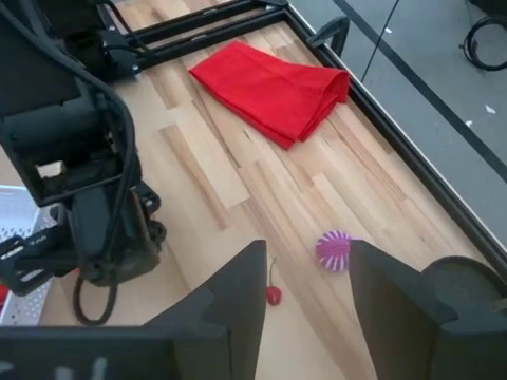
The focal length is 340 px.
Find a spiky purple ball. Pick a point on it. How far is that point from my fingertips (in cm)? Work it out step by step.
Where the fingertips would meet: at (313, 250), depth ≈ 10.9 cm
Spiky purple ball: at (333, 250), depth ≈ 44.8 cm
Ahead = object depth - fingertip depth = 44.8 - 10.9 = 33.9 cm
Right of the fingertips ≈ 5.9 cm
Down from the fingertips ≈ 5.8 cm
Distance = sqrt(ahead^2 + right^2 + down^2) = sqrt(33.9^2 + 5.9^2 + 5.8^2) = 34.9 cm
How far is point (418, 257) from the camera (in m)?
0.50
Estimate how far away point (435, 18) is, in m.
2.05
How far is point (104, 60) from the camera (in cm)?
55.3
